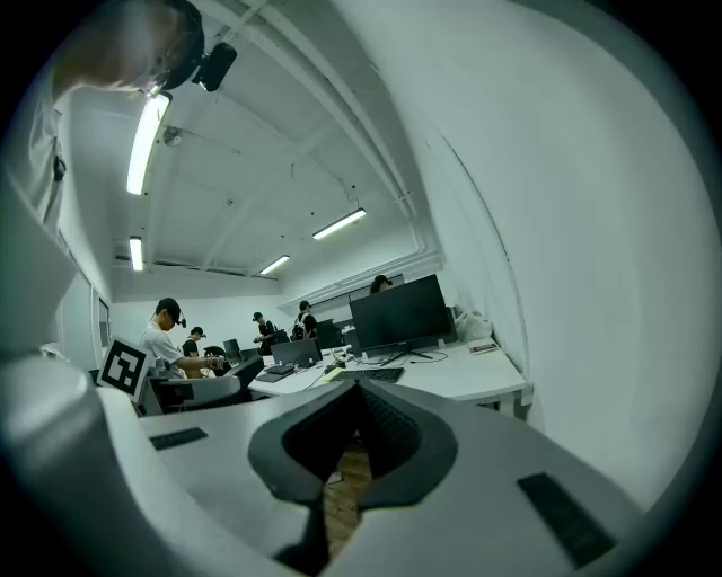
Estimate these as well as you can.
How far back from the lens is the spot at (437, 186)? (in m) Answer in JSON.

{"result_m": 1.29}

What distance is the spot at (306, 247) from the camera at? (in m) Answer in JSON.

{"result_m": 4.76}

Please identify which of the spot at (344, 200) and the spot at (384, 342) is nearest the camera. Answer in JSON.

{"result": "spot at (384, 342)"}

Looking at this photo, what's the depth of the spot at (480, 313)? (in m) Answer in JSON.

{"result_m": 1.03}

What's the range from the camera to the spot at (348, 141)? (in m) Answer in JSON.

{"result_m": 2.06}

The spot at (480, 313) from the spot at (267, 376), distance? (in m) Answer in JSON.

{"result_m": 1.74}

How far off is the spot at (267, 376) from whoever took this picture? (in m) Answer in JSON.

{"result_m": 1.28}

